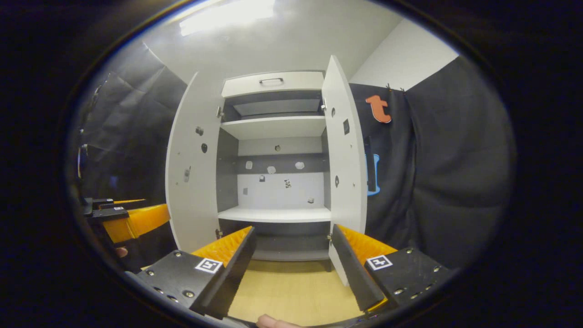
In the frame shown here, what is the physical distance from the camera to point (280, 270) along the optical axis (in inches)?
20.46

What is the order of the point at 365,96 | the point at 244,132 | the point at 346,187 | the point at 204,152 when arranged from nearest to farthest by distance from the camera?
the point at 346,187 < the point at 204,152 < the point at 244,132 < the point at 365,96

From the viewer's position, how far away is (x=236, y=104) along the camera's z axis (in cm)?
62.5

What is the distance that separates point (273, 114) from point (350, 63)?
5.799 ft

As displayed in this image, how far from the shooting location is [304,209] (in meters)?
0.731

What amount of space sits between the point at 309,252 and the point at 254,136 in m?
0.743

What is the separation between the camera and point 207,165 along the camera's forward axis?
469 millimetres

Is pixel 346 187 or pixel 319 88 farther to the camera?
pixel 319 88

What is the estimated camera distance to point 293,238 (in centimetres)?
76.6

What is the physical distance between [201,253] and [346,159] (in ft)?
1.163

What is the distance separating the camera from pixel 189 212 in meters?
0.332

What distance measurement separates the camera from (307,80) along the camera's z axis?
22.03 inches

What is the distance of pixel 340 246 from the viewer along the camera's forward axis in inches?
4.66

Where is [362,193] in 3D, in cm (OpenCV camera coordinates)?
(14.1, 5.8, 26.1)

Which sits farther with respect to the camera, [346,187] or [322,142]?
[322,142]

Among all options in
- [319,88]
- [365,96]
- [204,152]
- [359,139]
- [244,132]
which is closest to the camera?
[359,139]

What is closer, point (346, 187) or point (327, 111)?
point (346, 187)

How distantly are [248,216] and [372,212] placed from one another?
0.843 metres

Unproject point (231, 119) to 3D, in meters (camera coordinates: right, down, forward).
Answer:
(-0.321, -0.289, 0.674)

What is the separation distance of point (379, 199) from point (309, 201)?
515mm

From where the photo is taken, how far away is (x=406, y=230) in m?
0.818

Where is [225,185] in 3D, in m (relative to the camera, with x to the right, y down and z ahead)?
(-0.320, 0.098, 0.639)

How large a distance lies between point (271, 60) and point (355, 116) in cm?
187.3
